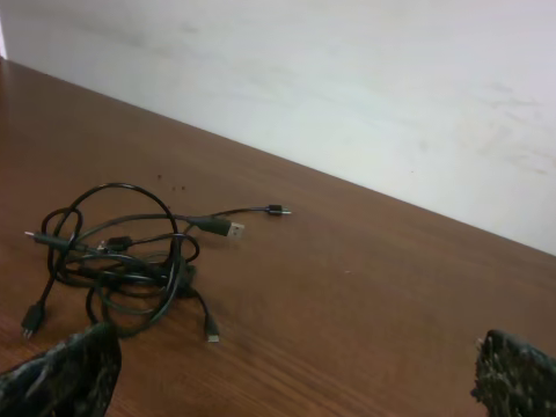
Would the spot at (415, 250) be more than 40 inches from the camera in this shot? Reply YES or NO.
NO.
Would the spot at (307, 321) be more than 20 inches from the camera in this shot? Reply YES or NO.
NO.
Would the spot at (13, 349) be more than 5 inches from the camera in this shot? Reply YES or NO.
YES.
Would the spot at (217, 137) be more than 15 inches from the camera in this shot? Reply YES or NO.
YES.
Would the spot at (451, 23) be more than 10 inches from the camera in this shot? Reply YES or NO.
YES.
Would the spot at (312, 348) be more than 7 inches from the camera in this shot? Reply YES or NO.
YES.
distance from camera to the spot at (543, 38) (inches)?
About 17.7 inches.
